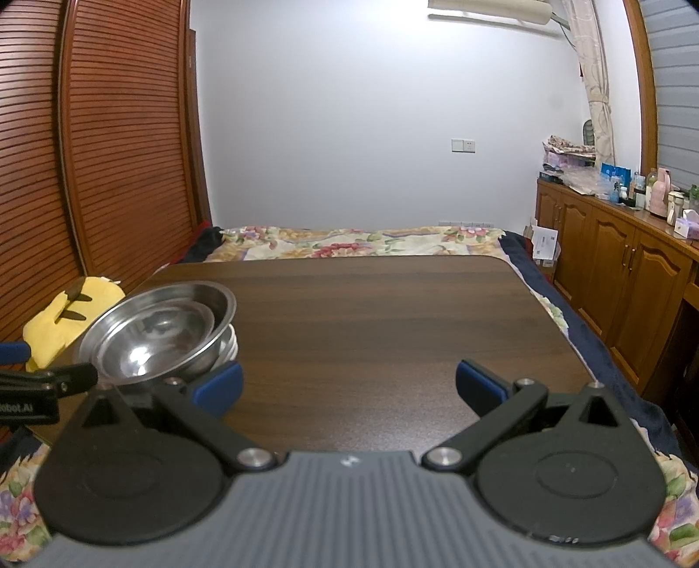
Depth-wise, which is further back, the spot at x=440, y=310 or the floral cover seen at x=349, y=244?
floral cover seen at x=349, y=244
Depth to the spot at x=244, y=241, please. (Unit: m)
1.50
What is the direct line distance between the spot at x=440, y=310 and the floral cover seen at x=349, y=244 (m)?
1.12
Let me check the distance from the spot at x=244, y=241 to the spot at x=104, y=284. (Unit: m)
0.82
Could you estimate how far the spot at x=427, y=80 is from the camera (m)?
1.87
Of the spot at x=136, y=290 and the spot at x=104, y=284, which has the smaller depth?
spot at x=136, y=290
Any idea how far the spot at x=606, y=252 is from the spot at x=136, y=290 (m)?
1.85
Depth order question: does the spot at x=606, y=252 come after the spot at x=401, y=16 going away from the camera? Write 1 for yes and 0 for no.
0
